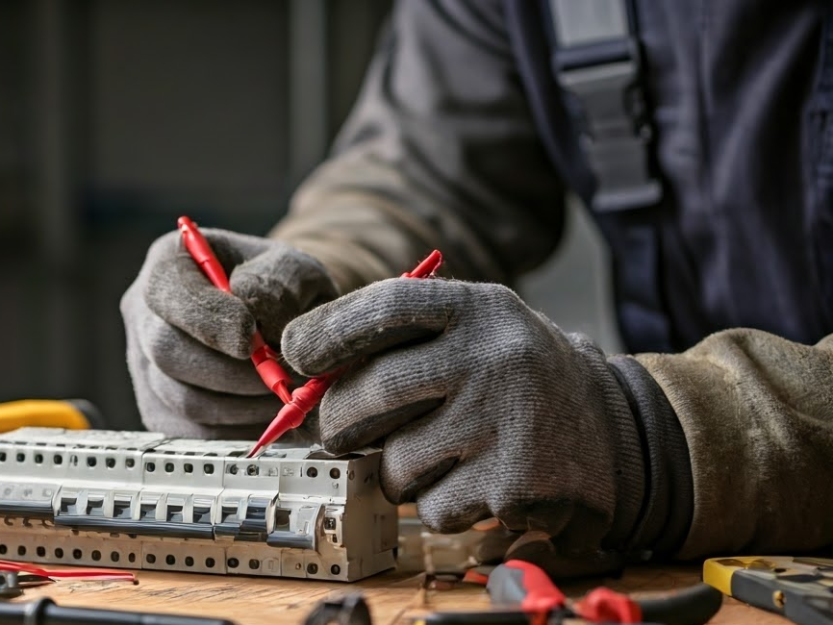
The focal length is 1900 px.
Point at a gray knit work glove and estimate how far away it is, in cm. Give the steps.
Location: (480, 416)
Opposite edges: (317, 308), (635, 517)
Size in pixels = √((635 - 317)² + (517 - 308)²) = 381 px
Actual size ≈ 16.9 cm
Depth = focal length · actual size / size in pixels = 1900 · 16.9 / 381 = 84.3 cm
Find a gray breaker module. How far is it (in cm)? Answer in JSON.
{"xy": [178, 506], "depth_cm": 88.3}
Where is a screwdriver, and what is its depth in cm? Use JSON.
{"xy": [93, 624], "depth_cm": 75.1}
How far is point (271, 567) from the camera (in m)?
0.883
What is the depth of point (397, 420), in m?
0.855
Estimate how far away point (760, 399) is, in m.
0.899
